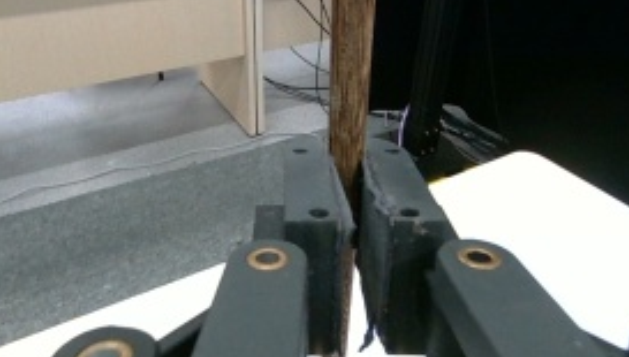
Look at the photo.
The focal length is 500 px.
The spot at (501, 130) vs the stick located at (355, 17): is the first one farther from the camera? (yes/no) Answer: yes
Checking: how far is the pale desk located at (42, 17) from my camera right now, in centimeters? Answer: approximately 126.5 centimeters
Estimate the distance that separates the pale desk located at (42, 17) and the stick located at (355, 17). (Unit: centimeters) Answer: approximately 144.0 centimeters
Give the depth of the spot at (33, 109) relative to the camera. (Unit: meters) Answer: approximately 1.968 meters
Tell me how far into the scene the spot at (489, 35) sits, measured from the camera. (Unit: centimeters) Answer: approximately 144.6 centimeters
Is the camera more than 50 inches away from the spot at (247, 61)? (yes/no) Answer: yes
